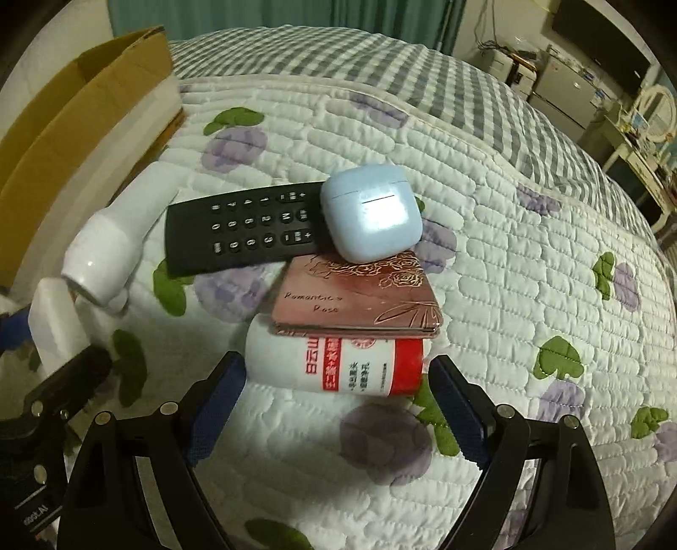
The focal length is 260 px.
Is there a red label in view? yes
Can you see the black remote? yes
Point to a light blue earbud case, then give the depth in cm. x=372, y=216, 12cm
